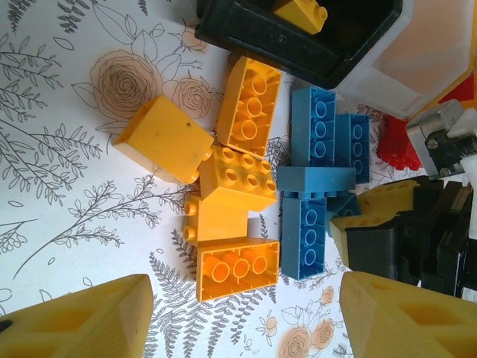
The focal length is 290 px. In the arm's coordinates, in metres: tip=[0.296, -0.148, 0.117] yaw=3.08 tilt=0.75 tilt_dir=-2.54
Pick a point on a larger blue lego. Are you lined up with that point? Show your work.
Larger blue lego: pixel (299, 182)
Where the gripper would land if it went straight down: (145, 234)
Error right in the image ≈ 0.106 m
Error up in the image ≈ 0.029 m
Image right, in the arm's axes = (cos(yaw), sin(yaw)) = (cos(3.08), sin(3.08)) = (-0.998, 0.062)
Image up, in the arm's axes = (-sin(yaw), cos(yaw)) = (-0.062, -0.998)
Move = error right * image right + error up * image up = 0.106 * (-0.998, 0.062) + 0.029 * (-0.062, -0.998) = (-0.108, -0.022) m
Goal = tip + move = (0.296, -0.148) + (-0.108, -0.022) = (0.188, -0.170) m
Distance to move = sqrt((-0.108)^2 + (-0.022)^2) = 0.110 m
Lined up (within 0.02 m)? 0.110 >= 0.02, so no
